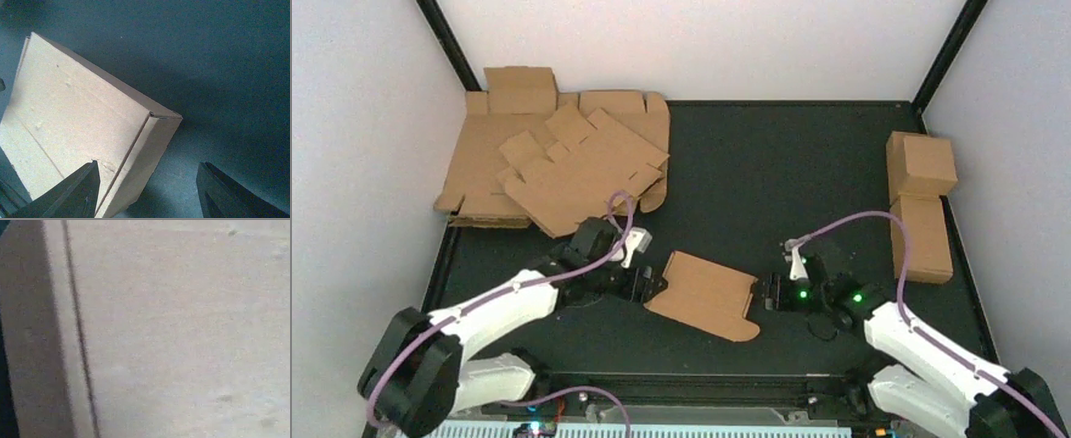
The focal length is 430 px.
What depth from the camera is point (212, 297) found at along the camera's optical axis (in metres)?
0.14

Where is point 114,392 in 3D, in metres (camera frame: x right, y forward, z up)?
(-0.008, 0.115, -0.017)

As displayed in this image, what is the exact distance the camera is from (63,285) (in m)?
0.11

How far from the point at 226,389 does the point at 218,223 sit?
56mm

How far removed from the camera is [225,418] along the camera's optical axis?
0.14m

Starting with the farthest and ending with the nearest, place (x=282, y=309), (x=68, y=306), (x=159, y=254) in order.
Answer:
(x=282, y=309) > (x=159, y=254) > (x=68, y=306)

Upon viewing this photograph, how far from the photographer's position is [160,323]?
12.9 cm

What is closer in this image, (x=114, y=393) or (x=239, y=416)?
(x=114, y=393)

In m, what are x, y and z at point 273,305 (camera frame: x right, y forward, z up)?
(0.046, 0.162, 0.008)

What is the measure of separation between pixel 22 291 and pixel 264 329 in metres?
0.08

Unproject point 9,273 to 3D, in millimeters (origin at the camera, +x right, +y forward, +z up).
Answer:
(-44, 137, 18)

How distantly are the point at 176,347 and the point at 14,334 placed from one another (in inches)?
2.04

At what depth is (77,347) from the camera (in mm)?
112

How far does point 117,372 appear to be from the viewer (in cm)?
11.7

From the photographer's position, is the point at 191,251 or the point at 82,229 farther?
the point at 191,251

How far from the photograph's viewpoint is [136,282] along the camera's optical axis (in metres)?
0.13

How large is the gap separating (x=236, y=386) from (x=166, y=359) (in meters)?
0.03

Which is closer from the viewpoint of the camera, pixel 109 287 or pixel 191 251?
pixel 109 287

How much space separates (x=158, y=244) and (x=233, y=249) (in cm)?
3.3

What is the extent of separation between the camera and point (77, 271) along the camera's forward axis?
0.12 meters

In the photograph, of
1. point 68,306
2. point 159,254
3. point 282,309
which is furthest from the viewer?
point 282,309

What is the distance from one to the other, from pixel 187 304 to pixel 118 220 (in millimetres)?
33

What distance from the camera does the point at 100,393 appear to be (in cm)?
11.2
